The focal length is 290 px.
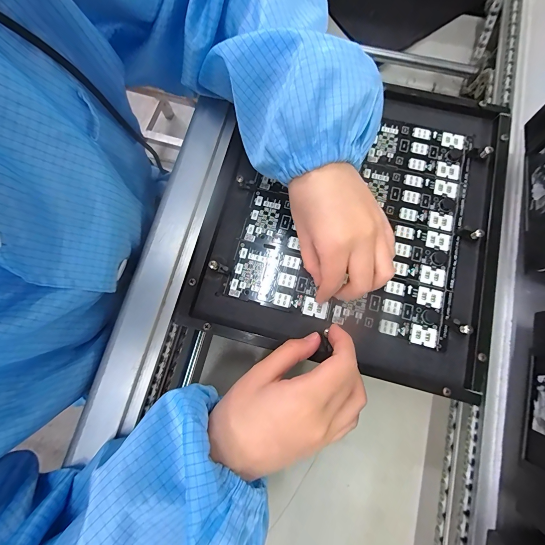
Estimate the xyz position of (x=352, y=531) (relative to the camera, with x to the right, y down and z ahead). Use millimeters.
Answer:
(89, 286, 316)

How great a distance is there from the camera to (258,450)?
0.17m

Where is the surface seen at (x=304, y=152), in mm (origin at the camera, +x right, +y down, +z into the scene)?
(22, -85, 203)

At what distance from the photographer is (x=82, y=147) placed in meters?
0.20

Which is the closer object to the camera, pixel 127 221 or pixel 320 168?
pixel 320 168

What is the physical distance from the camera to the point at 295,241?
0.28 metres

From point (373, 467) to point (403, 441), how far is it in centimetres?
4.6

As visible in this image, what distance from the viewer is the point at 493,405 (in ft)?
0.79

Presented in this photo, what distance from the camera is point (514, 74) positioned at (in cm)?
31.7

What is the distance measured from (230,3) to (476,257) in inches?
12.07

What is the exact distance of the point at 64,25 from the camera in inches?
7.26

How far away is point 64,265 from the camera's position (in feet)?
0.66

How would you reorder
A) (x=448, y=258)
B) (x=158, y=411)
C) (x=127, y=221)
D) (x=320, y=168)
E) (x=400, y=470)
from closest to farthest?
(x=158, y=411) → (x=320, y=168) → (x=127, y=221) → (x=448, y=258) → (x=400, y=470)

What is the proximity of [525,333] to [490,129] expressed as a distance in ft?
0.69

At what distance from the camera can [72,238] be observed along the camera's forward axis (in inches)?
7.99

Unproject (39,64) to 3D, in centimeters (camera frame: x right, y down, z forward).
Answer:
(-15.2, -13.5, 18.6)

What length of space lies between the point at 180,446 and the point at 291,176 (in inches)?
7.92

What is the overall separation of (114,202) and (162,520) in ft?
0.70

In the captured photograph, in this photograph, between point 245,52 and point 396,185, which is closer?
point 245,52

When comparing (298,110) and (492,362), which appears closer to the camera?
(298,110)

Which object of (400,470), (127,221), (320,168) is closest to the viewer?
(320,168)

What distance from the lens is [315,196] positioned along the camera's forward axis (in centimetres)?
20.6

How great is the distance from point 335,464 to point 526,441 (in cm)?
19.5
